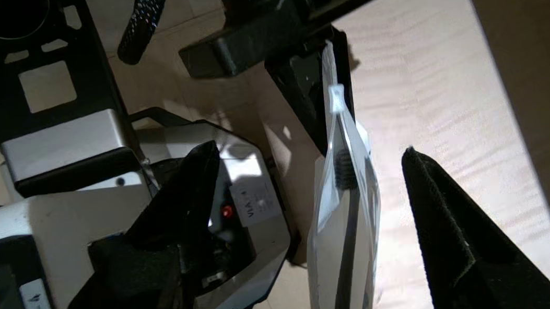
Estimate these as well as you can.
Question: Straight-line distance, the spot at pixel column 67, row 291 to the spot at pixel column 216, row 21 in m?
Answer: 1.064 m

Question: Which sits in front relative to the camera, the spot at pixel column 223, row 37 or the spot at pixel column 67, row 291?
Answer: the spot at pixel column 223, row 37

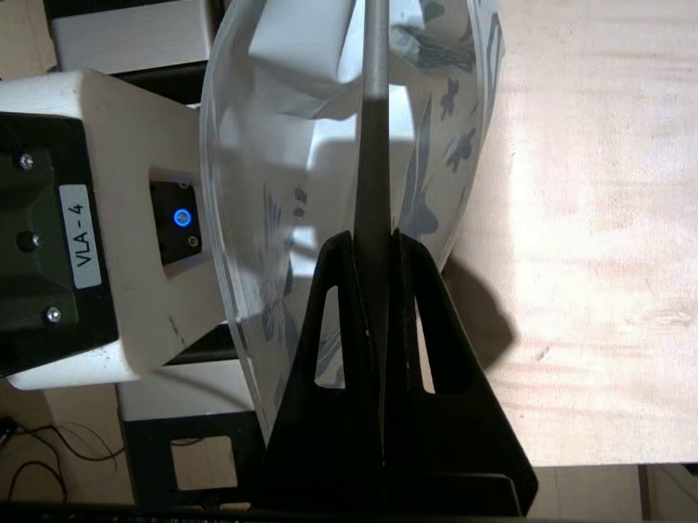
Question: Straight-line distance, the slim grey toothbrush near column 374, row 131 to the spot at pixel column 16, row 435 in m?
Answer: 1.536 m

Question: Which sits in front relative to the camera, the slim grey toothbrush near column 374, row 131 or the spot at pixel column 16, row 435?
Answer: the slim grey toothbrush near column 374, row 131

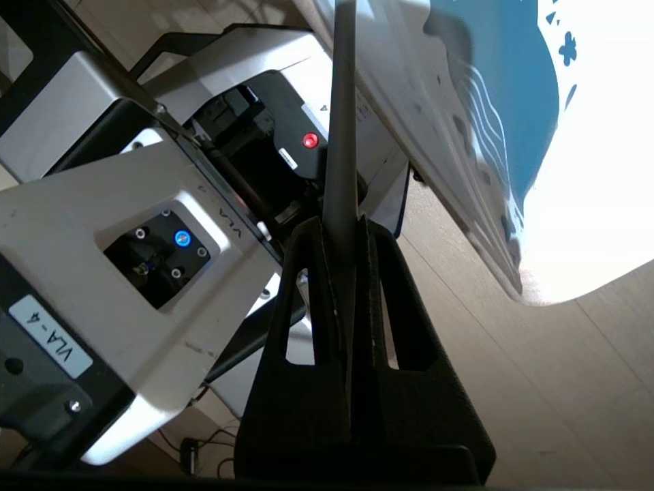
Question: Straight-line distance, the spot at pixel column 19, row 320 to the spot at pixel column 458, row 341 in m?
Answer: 1.127 m

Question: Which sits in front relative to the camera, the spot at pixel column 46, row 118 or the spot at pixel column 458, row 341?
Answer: the spot at pixel column 46, row 118

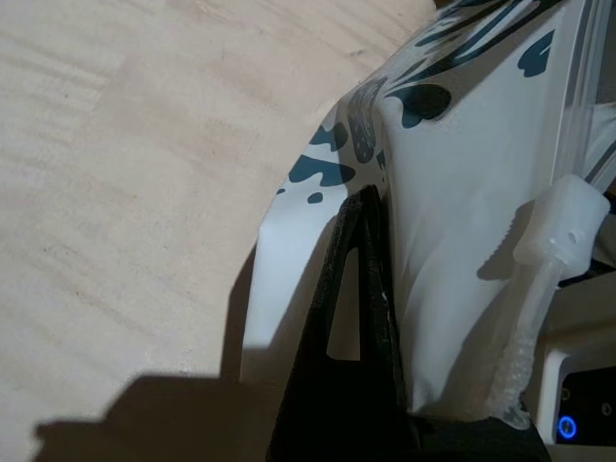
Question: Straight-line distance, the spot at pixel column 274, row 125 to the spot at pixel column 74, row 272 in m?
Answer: 0.099 m

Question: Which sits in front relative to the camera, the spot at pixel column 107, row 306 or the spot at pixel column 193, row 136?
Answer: the spot at pixel column 107, row 306

